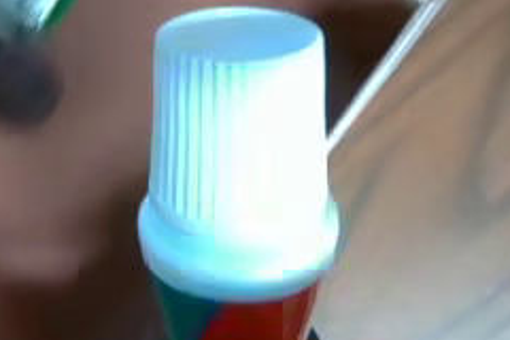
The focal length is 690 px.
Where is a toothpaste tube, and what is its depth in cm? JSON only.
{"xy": [241, 211], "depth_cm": 6.6}
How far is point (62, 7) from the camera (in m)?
0.308
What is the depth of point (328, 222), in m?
0.072
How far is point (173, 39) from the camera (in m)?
0.070
